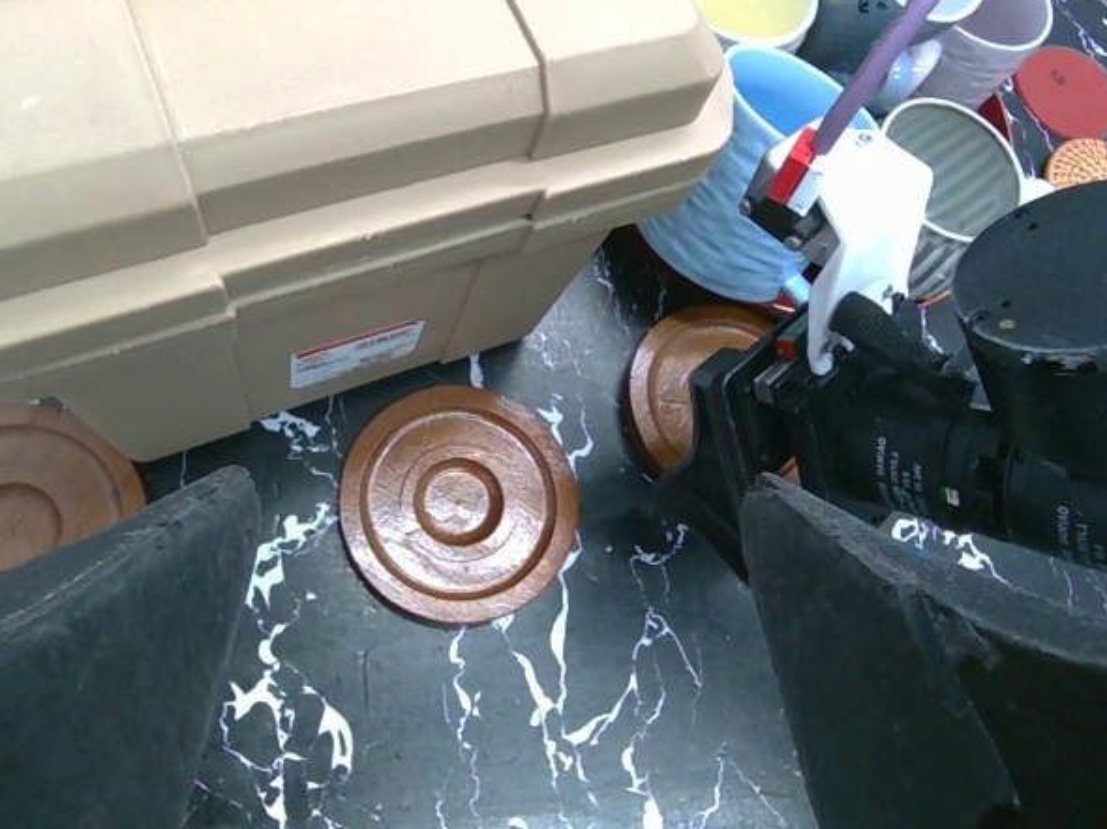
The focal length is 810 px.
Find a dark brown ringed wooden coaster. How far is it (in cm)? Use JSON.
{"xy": [456, 496], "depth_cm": 37.4}
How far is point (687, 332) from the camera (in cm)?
42.5
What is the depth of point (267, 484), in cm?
36.3
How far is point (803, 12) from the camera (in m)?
0.412
